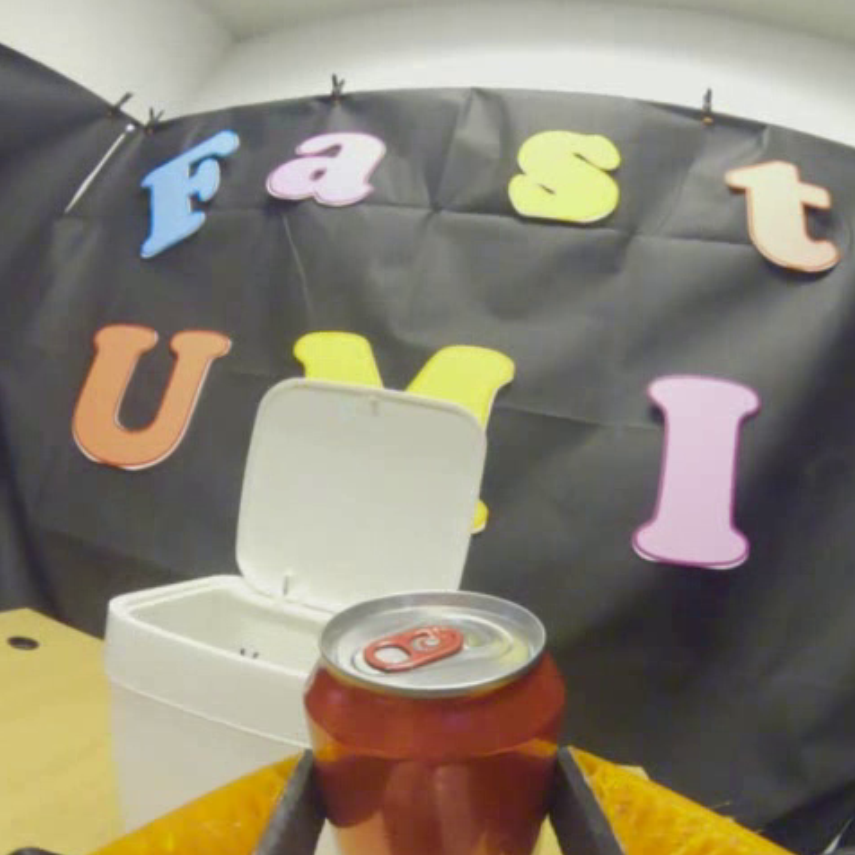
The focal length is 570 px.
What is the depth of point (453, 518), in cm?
45.8
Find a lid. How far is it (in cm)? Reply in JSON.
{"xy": [365, 455], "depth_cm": 45.8}
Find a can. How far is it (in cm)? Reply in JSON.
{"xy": [437, 683], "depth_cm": 10.8}
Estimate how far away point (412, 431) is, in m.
0.452
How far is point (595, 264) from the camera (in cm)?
82.6
